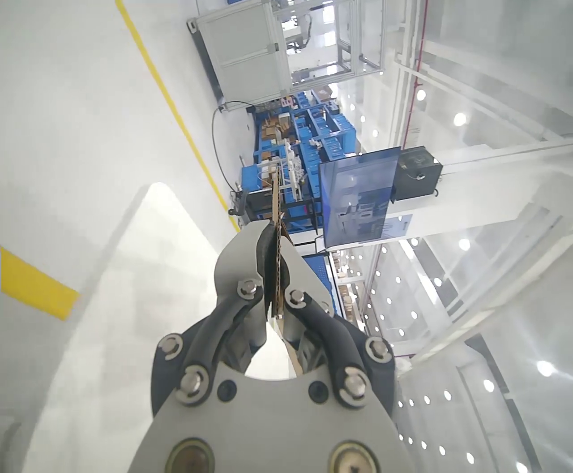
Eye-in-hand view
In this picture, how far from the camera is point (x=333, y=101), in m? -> Roughly 5.496 meters.
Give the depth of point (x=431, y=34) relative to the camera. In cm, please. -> It's 338.4 centimeters away.
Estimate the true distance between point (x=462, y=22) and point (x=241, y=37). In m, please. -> Estimated: 3.479 meters.
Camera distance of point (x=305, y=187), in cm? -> 325.7 centimeters or so.
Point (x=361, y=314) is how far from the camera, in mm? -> It's 6229 millimeters away.
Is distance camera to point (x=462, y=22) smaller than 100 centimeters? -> nope
